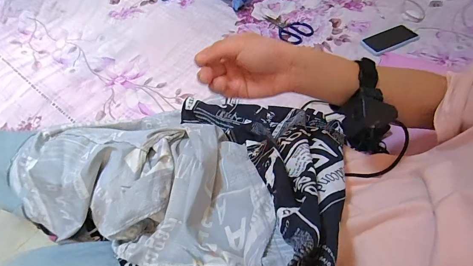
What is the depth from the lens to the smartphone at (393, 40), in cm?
81.4
